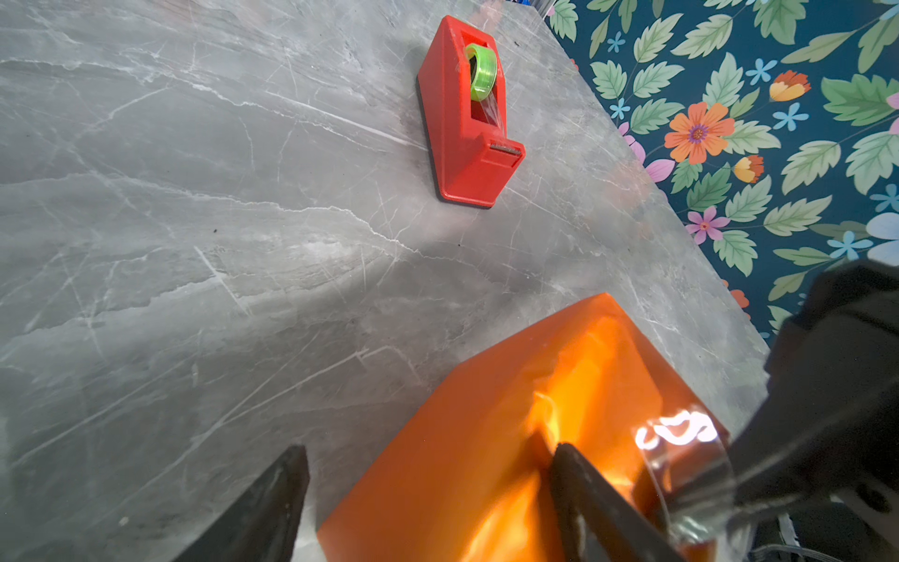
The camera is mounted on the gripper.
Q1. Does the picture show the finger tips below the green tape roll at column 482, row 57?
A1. Yes.

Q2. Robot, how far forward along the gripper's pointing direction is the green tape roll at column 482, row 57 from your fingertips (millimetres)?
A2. 267 millimetres.

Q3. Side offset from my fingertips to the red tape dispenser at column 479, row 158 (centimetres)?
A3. Right: 4 centimetres.

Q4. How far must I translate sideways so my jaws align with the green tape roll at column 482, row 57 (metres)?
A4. Right: 0.05 metres.

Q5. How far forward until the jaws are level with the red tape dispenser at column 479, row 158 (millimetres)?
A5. 209 millimetres.

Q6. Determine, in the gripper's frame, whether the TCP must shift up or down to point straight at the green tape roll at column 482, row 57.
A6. Up.

